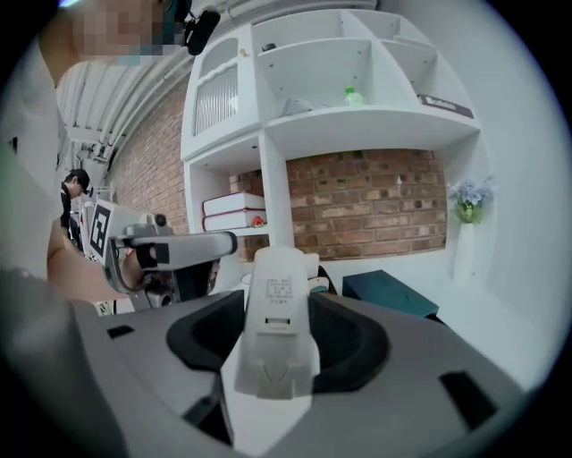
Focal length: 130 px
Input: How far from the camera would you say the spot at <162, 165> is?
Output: 86.2 cm.
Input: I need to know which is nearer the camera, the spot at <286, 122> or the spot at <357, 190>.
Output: The spot at <286, 122>.
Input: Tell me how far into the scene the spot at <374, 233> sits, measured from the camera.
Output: 51.0 cm.
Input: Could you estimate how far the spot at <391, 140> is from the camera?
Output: 33.2 cm.
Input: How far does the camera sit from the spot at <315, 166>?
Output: 54.6 cm.
